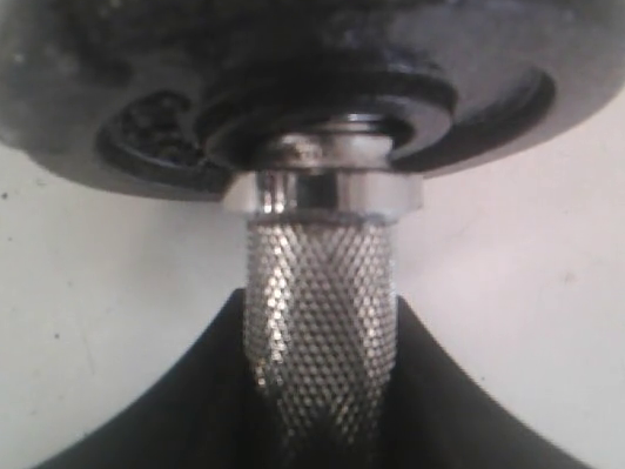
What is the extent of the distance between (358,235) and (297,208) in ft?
0.033

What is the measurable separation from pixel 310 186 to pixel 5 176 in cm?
9.6

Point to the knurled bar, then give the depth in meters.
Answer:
[320, 306], 0.081 meters

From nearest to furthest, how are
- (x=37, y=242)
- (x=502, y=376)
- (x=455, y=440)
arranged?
(x=455, y=440)
(x=37, y=242)
(x=502, y=376)

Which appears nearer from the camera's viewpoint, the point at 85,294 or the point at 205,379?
the point at 205,379

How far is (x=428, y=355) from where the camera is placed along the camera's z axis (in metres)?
0.093

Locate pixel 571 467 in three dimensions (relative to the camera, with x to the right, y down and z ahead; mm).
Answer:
(29, 26, 67)

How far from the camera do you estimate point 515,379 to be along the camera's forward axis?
0.619 feet

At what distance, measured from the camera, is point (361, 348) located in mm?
83

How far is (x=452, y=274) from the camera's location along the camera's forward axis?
0.182 metres

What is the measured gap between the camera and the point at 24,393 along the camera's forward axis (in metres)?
0.140

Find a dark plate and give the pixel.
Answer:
(307,58)

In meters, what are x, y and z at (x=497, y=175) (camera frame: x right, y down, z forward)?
(0.061, -0.019, 0.189)

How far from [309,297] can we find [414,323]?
0.102 ft

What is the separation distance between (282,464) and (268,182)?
0.039 metres

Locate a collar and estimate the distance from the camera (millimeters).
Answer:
(323, 193), 77 millimeters

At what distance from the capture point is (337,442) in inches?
3.20

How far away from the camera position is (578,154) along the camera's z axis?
0.201 meters

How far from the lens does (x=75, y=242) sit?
14.5cm

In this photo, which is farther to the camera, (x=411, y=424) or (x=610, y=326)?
(x=610, y=326)
